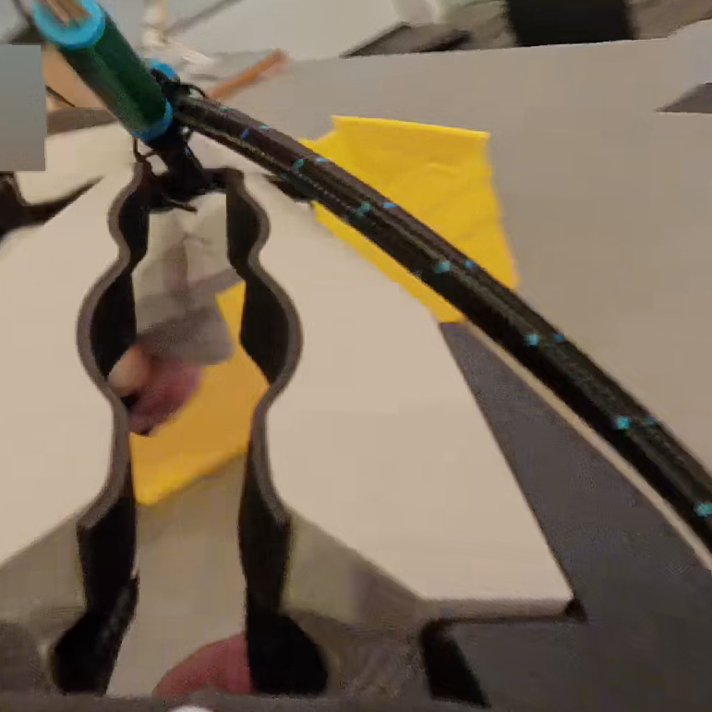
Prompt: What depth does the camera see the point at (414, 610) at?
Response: It's about 0.070 m away.

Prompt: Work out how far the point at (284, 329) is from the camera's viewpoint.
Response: 0.097 m.

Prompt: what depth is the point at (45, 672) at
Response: That's 0.057 m.

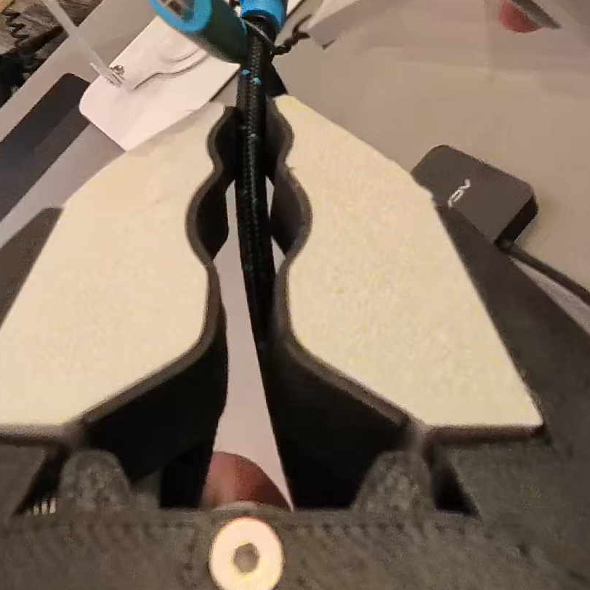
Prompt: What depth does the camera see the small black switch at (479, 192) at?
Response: It's about 0.286 m away.

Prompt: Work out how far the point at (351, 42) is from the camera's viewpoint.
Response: 0.389 m.

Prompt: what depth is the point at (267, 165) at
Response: That's 0.118 m.

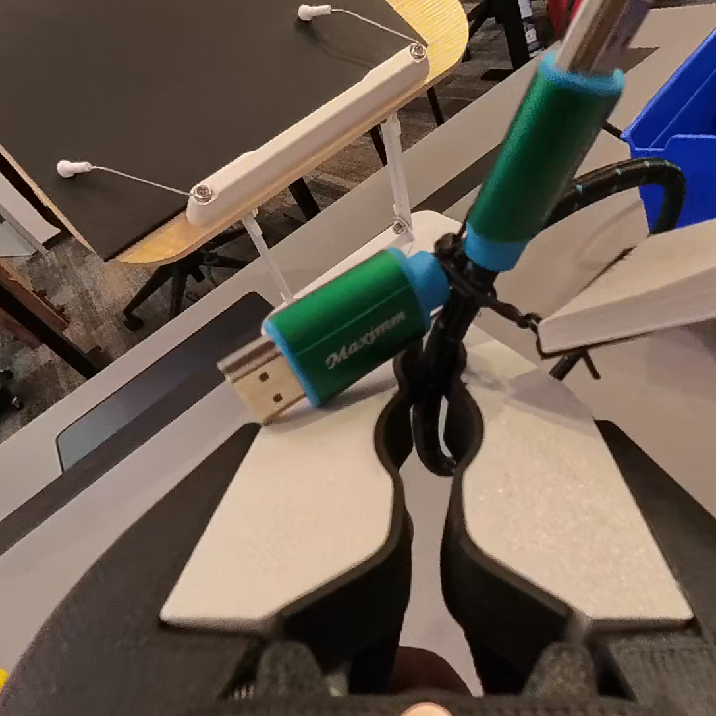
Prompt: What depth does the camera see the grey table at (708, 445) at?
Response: It's about 0.272 m away.

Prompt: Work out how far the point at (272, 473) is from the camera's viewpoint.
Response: 0.085 m.

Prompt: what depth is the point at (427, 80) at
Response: That's 0.410 m.

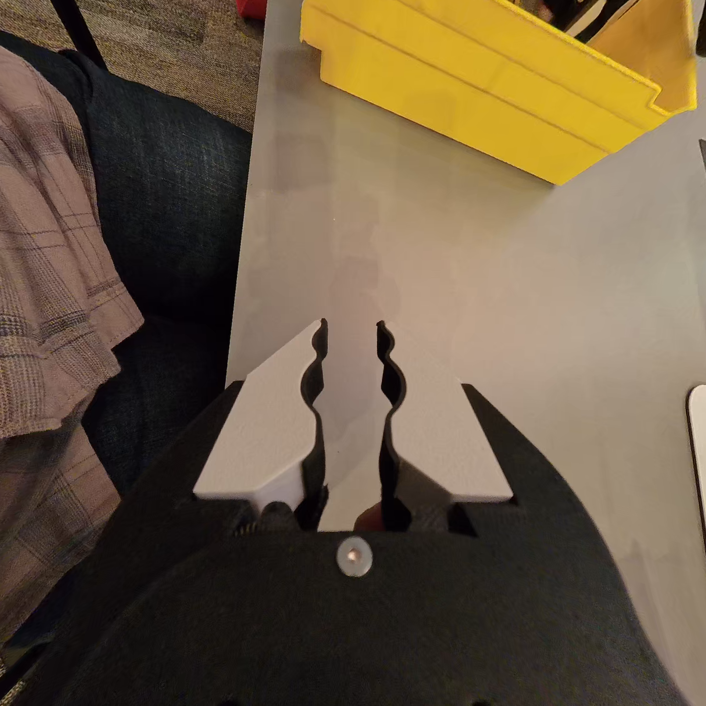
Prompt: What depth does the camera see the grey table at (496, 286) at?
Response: It's about 0.275 m away.

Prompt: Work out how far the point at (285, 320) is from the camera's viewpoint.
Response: 0.219 m.

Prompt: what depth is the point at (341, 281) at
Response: That's 0.236 m.

